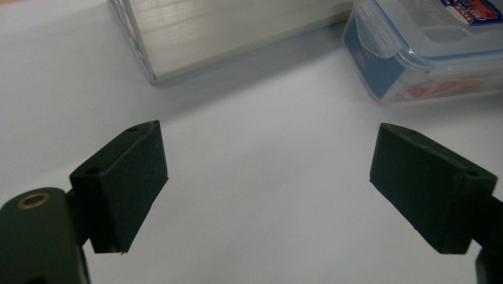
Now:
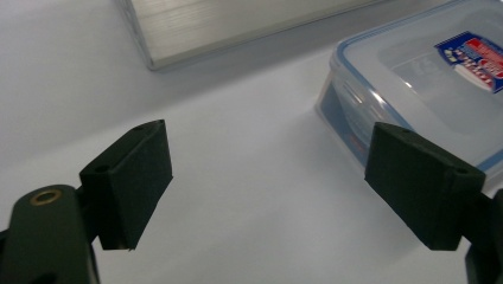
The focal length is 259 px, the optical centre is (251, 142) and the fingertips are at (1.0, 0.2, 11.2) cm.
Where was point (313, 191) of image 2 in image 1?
[317, 193]
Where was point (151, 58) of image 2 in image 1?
[153, 73]
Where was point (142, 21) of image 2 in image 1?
[144, 37]
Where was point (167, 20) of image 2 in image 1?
[167, 35]
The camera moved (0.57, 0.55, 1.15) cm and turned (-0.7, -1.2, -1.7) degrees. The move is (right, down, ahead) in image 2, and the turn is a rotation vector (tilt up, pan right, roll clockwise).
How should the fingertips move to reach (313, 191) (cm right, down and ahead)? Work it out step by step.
In image 1: (317, 193)
Lens distortion: small
Without the rotation = (317, 193) rotated by (0.7, 1.2, 1.7) degrees = (321, 192)
Shift in x = 321 − 313 = 8 px, too small to triangulate
Estimated depth ≈ 20.3 cm
Right of the camera = (x − centre x) × depth / focal length = (313 − 251) × 20.3 / 259 = 4.9 cm
Down from the camera = (y − centre y) × depth / focal length = (191 − 142) × 20.3 / 259 = 3.8 cm
From the fingertips = (right, down, depth) − fingertips = (4.9, 3.8, 20.3) − (1.0, 0.2, 11.2) = (3.9, 3.6, 9.1) cm
Would closing now pinch that exact spot? no
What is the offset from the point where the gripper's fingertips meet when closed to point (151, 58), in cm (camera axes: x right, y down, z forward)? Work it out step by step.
In image 1: (153, 73)
Lens distortion: small
Without the rotation = (153, 73) rotated by (0.7, 1.2, 1.7) degrees = (161, 67)
Shift in x = 161 − 151 = 10 px
Pixels from centre = 161 − 251 = -90 px
Depth = (focal length × move right − pixels from centre × move ahead) / shift = (259 × 0.57 − (-90) × 1.15) / 10 = (147.63 − (-103.5)) / 10 = 251.13 / 10 = 25.1 cm
Right of the camera = (x − centre x) × depth / focal length = (151 − 251) × 25.1 / 259 = -9.7 cm
Down from the camera = (y − centre y) × depth / focal length = (58 − 142) × 25.1 / 259 = -8.1 cm
From the fingertips = (right, down, depth) − fingertips = (-9.7, -8.1, 25.1) − (1.0, 0.2, 11.2) = (-10.7, -8.3, 13.9) cm
Would closing now pinch that exact spot? no
